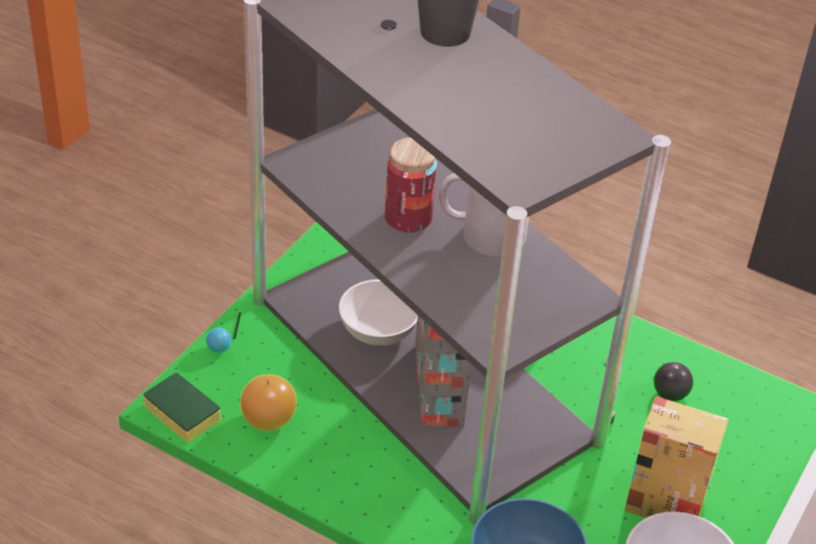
camera range to the sponge at pixel (182, 406): 2.0 m
distance camera to the jar at pixel (410, 186): 1.9 m
farthest of the ball at pixel (673, 381) and the point at (216, 140): the point at (216, 140)
Euclidean distance the point at (583, 477) to the ball at pixel (673, 381): 0.2 m
depth gap the point at (171, 357) vs the point at (694, 497): 1.2 m
the point at (586, 322) depth value: 1.8 m
depth at the box at pixel (674, 460): 1.9 m
the point at (583, 477) distance from viewpoint: 2.0 m
